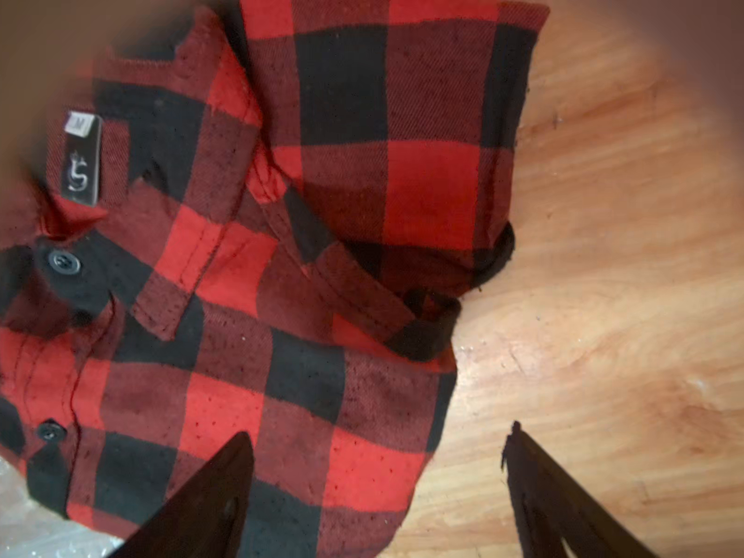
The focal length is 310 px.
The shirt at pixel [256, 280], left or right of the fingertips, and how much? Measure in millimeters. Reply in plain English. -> Lining my fingers up with the shirt at pixel [256, 280] takes a sideways move of 57 millimeters left.
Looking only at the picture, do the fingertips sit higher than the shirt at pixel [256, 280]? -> No.
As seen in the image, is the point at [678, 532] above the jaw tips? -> No.
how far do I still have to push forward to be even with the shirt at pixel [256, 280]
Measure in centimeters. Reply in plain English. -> Projected onto the approach axis, the distance from the fingertips to the shirt at pixel [256, 280] comes to 6 centimeters.
